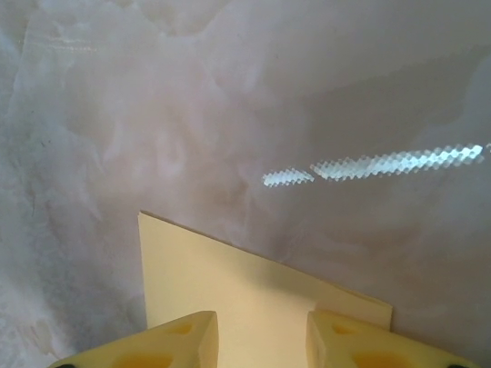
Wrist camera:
What's the distance to the paper at pixel [243, 284] from the camera position? Reply in plain English.
=> From where the picture was taken, the paper at pixel [243, 284] is about 10.5cm away.
To point the jaws dead-on at the paper at pixel [243, 284], how much should they move horizontally and vertically in the gripper frame? Reply in plain English.
=> The lateral and vertical move bringing the gripper in line with the paper at pixel [243, 284] is 0.6cm left and 0.3cm up.
